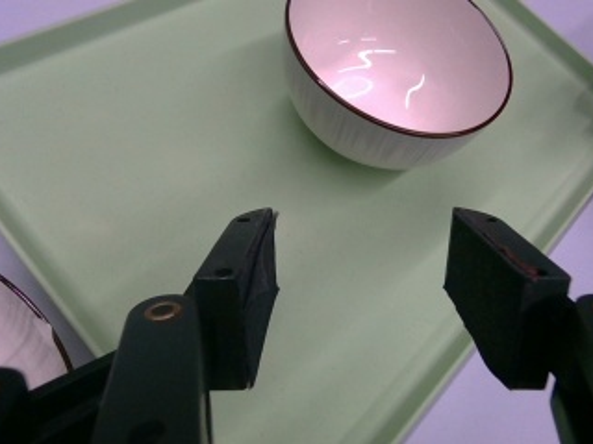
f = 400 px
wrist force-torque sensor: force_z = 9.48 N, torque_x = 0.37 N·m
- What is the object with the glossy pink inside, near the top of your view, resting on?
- The green tray
- Pixel x=536, y=76 is less than 0.2 meters from camera, true?
- no
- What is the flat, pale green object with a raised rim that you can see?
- A tray
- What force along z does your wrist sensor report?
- My wrist sensor reports a z force of 9.48 N.
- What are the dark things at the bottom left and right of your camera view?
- They are the black fingers of the gripper.
- how far away is pixel x=529, y=350 from the bowl at x=399, y=78
- 0.200 meters
